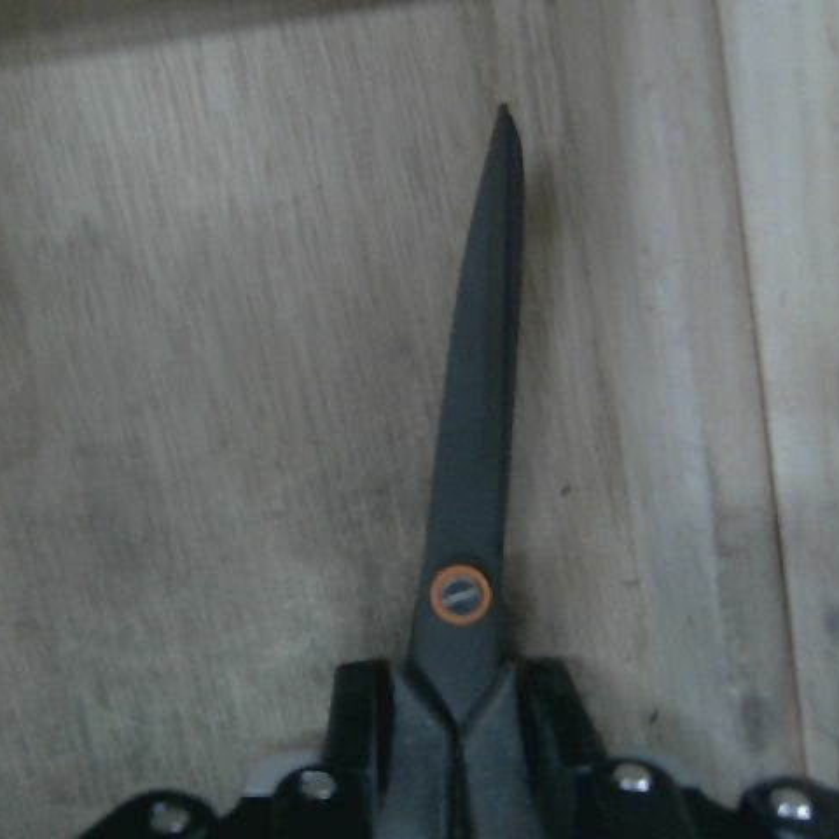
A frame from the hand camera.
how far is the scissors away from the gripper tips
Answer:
Roughly 2.5 cm.
